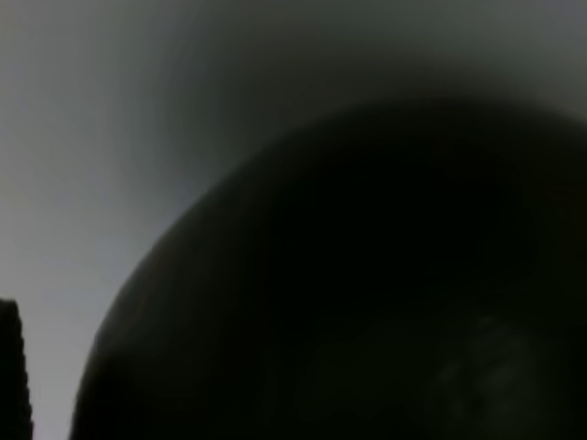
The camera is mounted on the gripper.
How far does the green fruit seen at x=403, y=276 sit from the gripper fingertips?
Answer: About 1 in.
